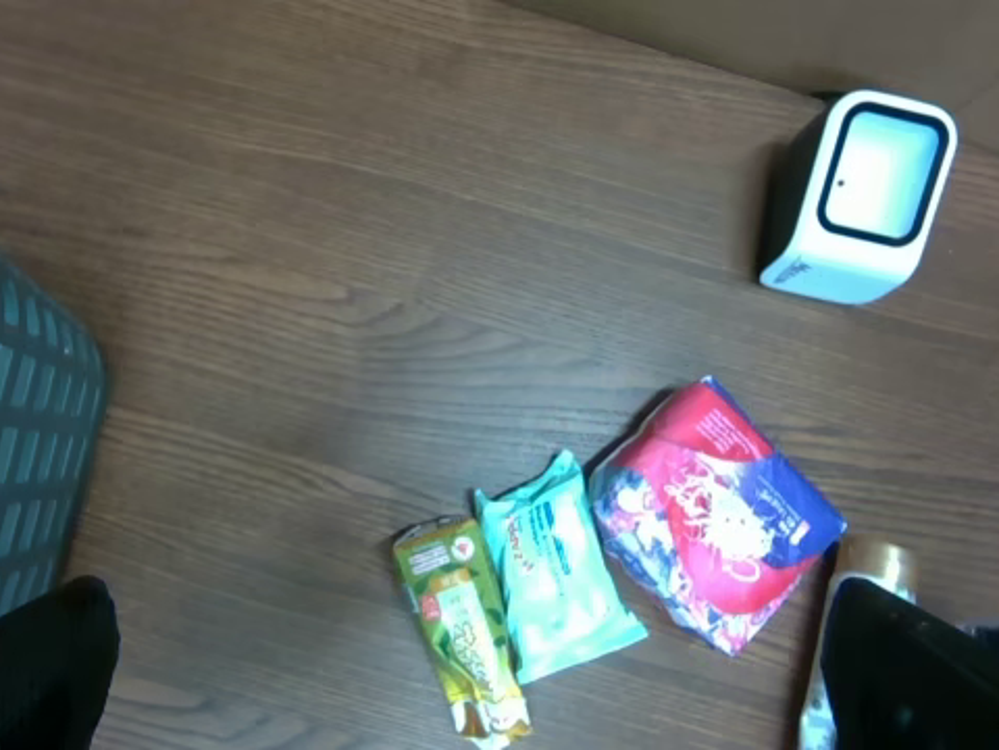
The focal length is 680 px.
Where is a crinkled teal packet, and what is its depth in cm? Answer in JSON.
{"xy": [573, 623], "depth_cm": 43.1}
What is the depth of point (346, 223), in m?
0.487
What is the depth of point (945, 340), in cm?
51.0
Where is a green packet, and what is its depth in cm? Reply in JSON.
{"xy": [440, 548], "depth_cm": 41.6}
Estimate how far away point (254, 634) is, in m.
0.440
